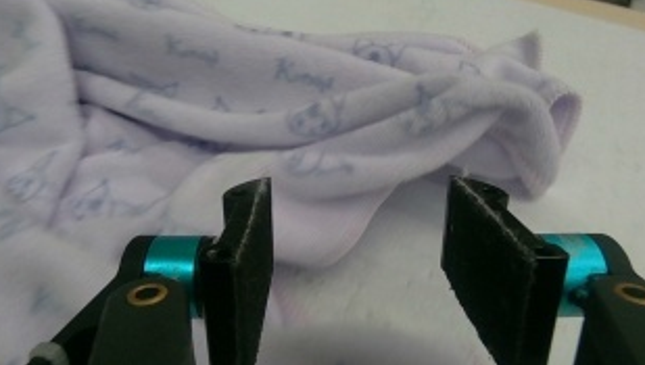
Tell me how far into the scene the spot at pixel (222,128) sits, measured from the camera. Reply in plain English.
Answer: Close to 8.0 in.
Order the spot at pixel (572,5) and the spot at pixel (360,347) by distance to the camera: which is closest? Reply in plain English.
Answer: The spot at pixel (360,347), by the look of it.
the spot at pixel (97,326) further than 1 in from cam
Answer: yep
